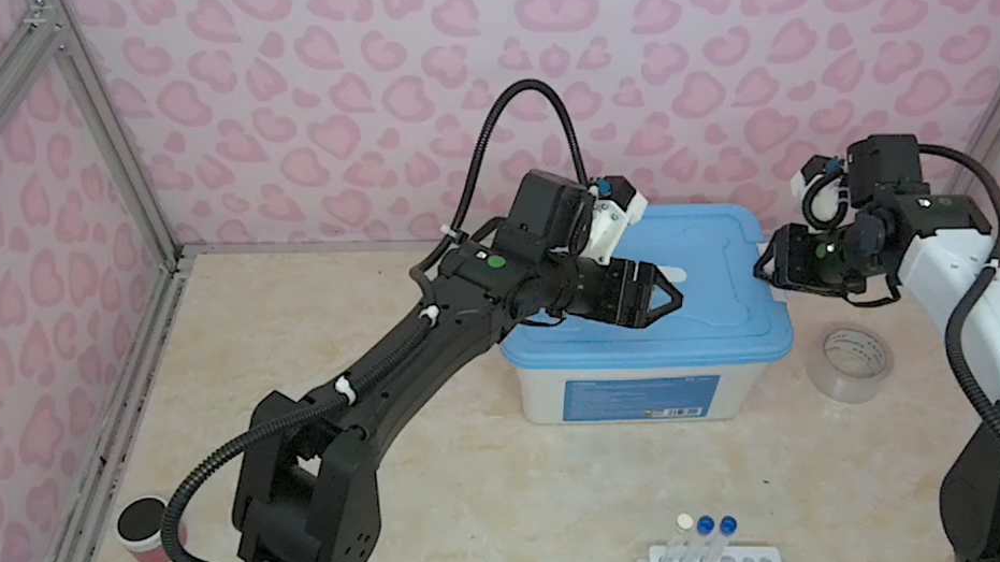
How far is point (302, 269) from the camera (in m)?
1.211
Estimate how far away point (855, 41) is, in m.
1.015
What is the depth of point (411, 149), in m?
1.131
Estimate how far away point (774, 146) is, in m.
1.136
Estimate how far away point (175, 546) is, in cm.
49.2
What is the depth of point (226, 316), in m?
1.156
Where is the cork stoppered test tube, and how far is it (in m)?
(684, 522), 0.769 m
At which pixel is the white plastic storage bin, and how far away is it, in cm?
(693, 393), 95.6 cm
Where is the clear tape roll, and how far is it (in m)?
(851, 365), 1.081 m
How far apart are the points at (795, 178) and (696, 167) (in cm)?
27.8
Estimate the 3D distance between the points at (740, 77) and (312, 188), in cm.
61.9
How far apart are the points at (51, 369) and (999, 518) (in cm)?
99.8
